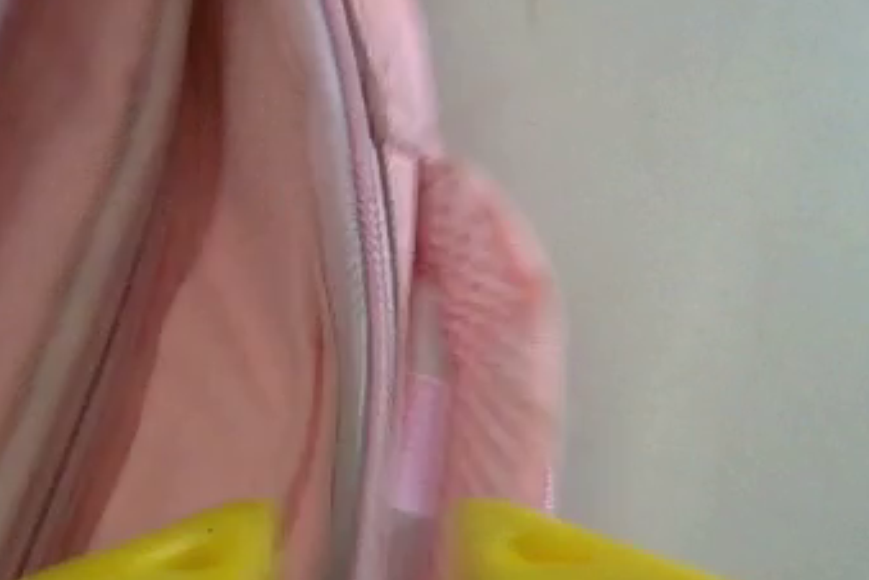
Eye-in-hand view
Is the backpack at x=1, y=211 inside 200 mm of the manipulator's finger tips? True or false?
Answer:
True.
